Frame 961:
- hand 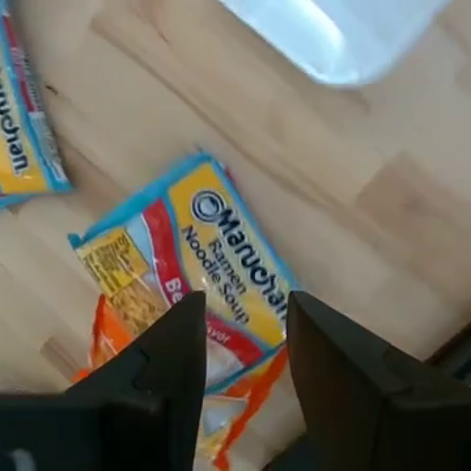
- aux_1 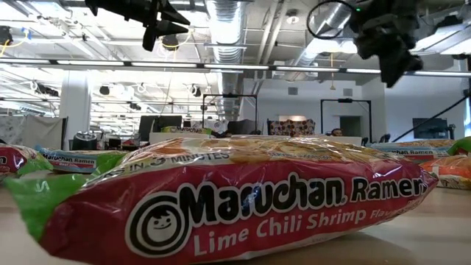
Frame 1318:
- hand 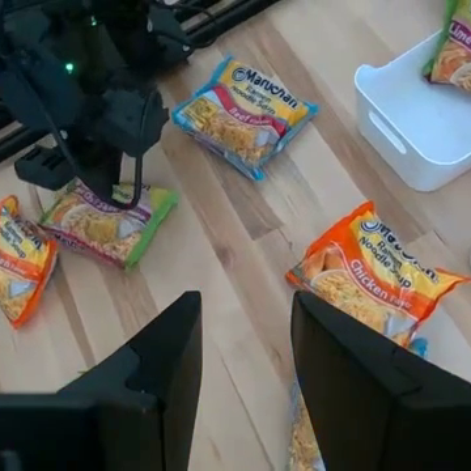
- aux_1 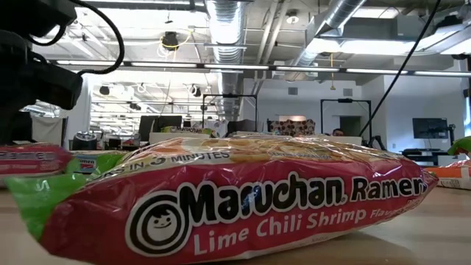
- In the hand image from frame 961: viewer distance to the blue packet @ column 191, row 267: 10.3 inches
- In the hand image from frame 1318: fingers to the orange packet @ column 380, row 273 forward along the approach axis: 10.4 inches
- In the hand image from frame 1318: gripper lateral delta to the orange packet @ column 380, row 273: 5.9 inches to the right
